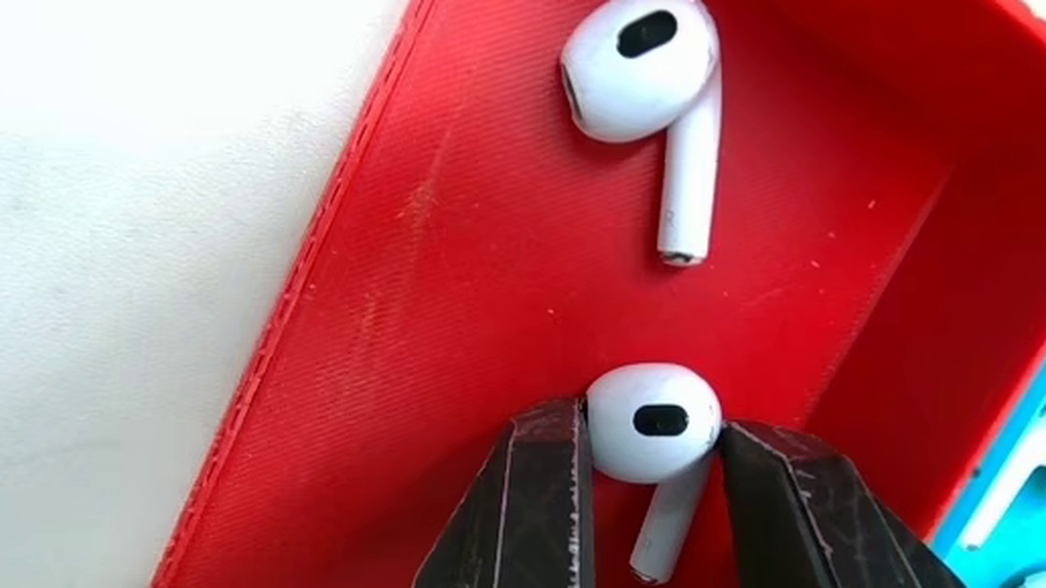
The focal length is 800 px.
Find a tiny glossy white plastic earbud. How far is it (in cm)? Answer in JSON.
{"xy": [639, 63], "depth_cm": 8.3}
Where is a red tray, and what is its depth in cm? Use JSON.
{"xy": [931, 175], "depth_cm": 10.3}
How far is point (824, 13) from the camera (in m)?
0.09
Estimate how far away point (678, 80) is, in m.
0.08
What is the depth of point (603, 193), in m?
0.10
